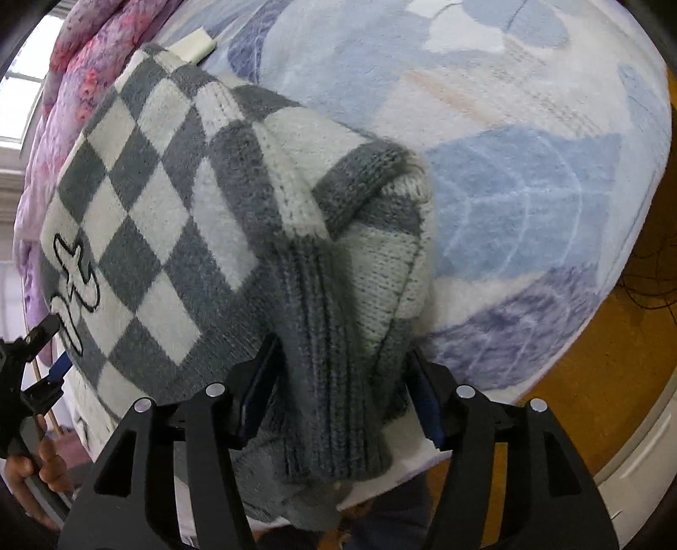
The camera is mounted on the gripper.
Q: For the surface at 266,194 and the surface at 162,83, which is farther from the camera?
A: the surface at 162,83
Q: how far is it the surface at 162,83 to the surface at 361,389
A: approximately 22.5 cm
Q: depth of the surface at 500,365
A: approximately 12.7 cm
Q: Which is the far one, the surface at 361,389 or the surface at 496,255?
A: the surface at 496,255
